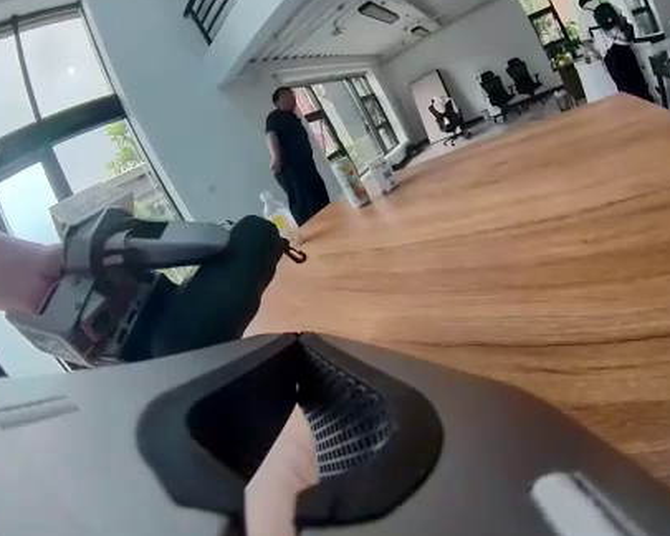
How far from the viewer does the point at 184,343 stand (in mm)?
138

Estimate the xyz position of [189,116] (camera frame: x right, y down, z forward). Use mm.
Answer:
(-1551, -1575, 2068)

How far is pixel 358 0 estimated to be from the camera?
77.40 inches

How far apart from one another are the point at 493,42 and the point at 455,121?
182.5 cm

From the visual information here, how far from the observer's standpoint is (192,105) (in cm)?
206.7

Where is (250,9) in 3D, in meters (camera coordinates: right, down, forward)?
(-0.725, -2.361, 1.454)

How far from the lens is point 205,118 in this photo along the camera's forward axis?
2.193 meters

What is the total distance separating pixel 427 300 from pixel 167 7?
4029 millimetres

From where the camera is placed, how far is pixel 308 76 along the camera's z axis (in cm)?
333.0

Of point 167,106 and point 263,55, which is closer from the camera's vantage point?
point 167,106

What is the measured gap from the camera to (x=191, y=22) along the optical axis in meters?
1.842

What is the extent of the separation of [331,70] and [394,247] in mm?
4708

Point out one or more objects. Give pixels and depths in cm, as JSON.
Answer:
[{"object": "case", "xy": [201, 288], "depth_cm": 14.6}]

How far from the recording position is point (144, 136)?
1.810 m

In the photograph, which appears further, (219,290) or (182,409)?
(219,290)

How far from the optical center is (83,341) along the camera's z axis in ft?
0.422

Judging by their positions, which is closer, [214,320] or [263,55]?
[214,320]

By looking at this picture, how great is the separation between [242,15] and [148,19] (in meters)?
1.373
